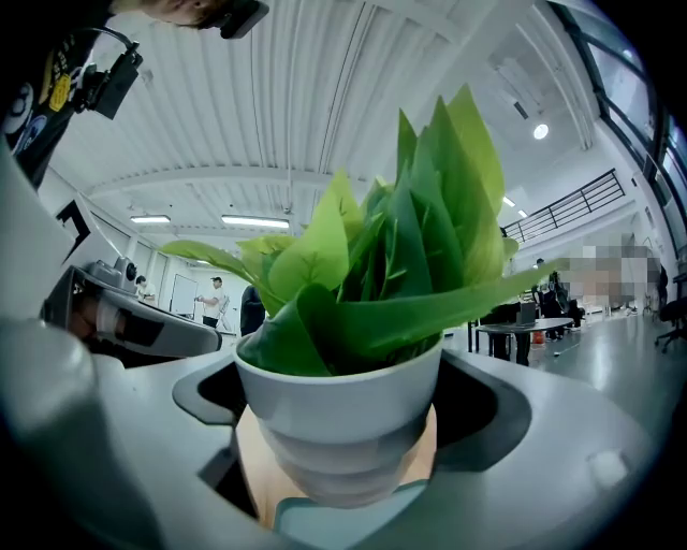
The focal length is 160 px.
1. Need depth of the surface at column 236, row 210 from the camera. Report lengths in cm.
~255.9 cm.
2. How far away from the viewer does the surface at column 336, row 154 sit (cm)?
~162.4 cm.
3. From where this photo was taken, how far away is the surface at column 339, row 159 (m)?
~1.695 m.
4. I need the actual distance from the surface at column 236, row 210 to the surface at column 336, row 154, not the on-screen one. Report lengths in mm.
~2104 mm.
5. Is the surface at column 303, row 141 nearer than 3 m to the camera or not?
Yep.
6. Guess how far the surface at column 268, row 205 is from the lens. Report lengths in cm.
~252.4 cm.
